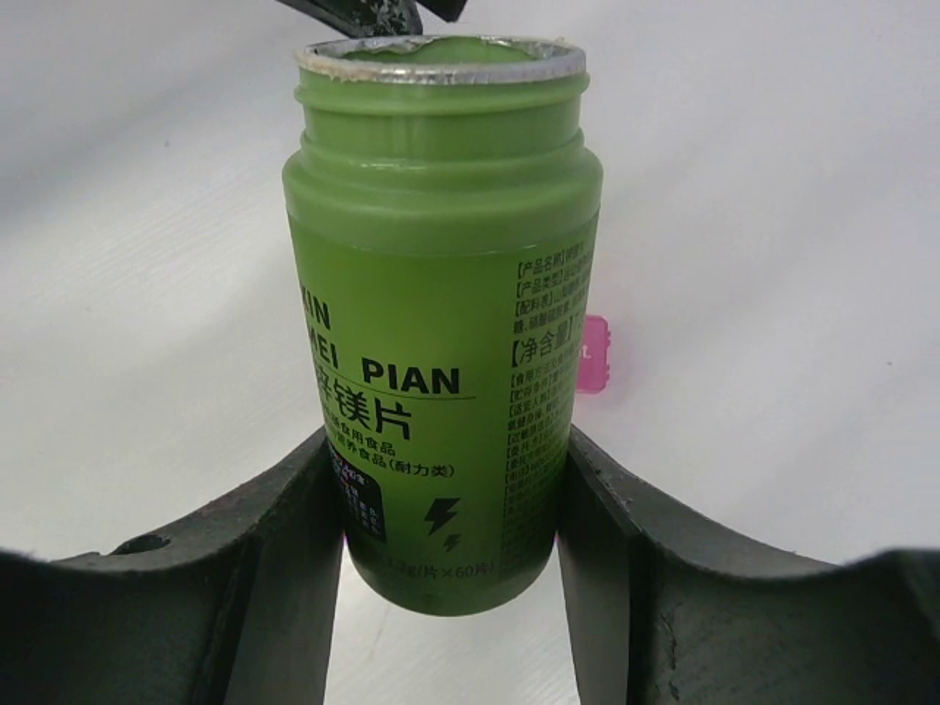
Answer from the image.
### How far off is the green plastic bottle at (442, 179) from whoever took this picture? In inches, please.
2.7 inches

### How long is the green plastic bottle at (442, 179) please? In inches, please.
4.2 inches

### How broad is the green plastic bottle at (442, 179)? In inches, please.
1.7 inches

